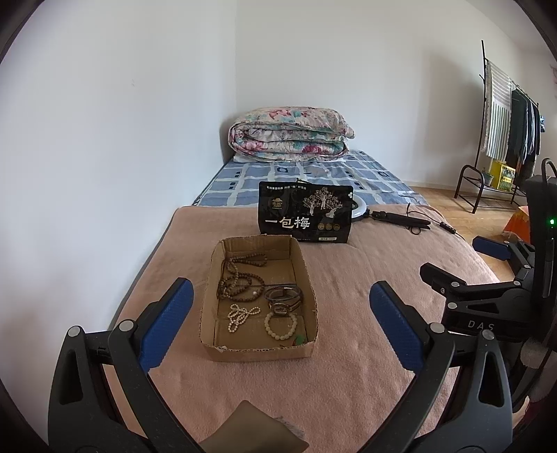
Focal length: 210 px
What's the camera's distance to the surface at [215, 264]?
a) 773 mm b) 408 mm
b
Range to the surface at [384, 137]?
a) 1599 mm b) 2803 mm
a
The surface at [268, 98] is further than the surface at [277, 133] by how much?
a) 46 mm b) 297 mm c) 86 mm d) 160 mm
b
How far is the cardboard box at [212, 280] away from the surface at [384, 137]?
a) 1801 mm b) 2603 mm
a
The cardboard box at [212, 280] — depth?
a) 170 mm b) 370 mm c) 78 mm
b
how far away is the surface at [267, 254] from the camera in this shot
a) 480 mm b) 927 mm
a
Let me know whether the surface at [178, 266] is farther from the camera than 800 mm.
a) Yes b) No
b
